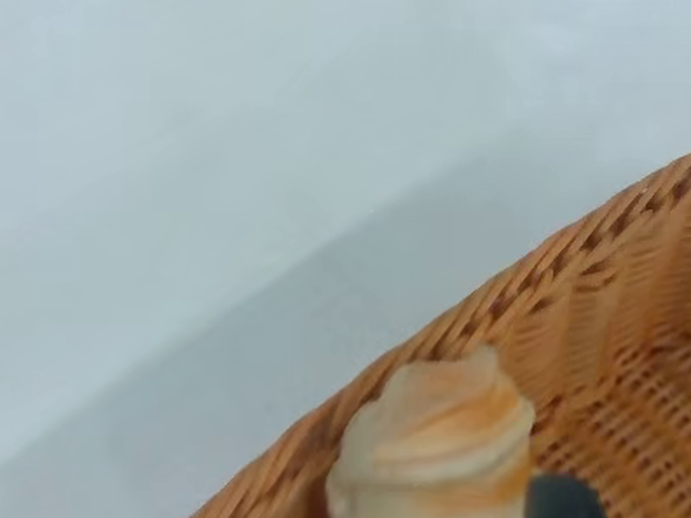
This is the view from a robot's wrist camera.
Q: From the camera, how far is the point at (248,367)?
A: 304 millimetres.
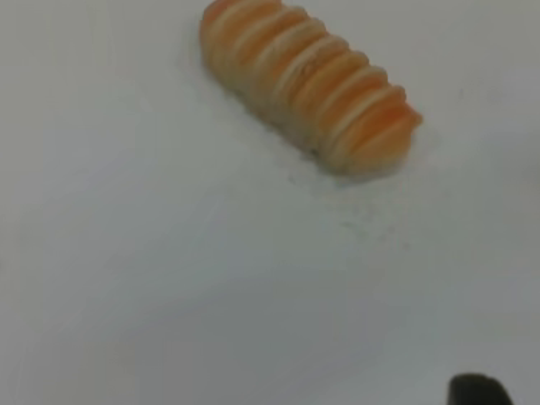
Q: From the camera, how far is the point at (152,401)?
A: 384 millimetres.
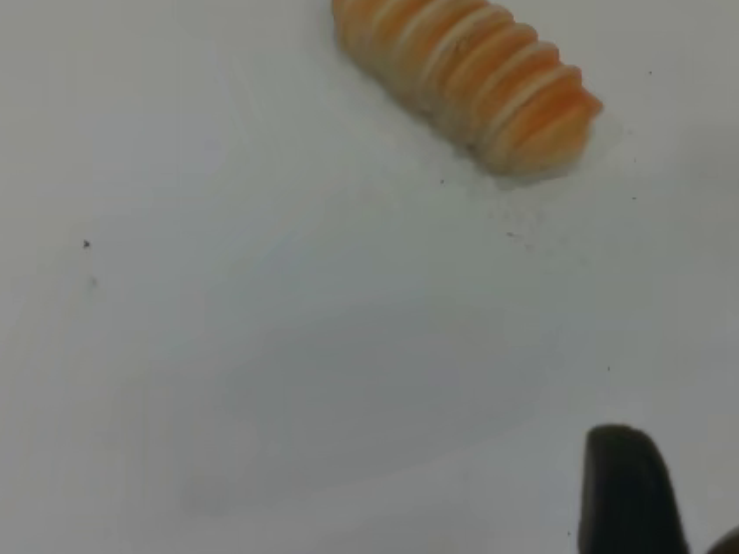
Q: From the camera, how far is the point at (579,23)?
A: 477 millimetres.
